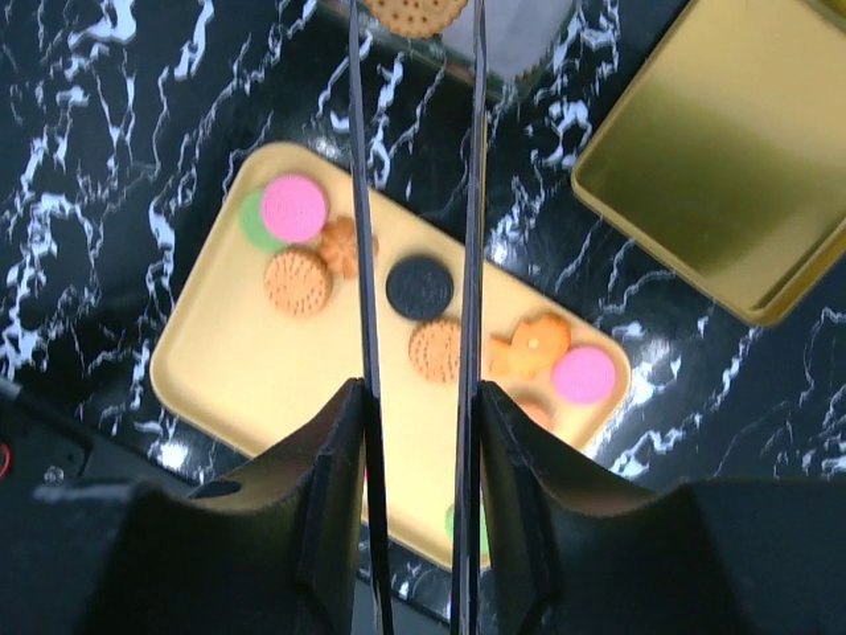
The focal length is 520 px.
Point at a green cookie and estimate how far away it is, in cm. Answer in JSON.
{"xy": [254, 228], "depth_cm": 35.2}
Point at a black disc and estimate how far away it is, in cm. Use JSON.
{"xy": [418, 287], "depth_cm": 35.4}
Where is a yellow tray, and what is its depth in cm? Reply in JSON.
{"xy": [247, 371], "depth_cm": 39.0}
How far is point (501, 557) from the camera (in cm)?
9.3
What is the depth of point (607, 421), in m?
0.370
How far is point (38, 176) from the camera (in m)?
0.367
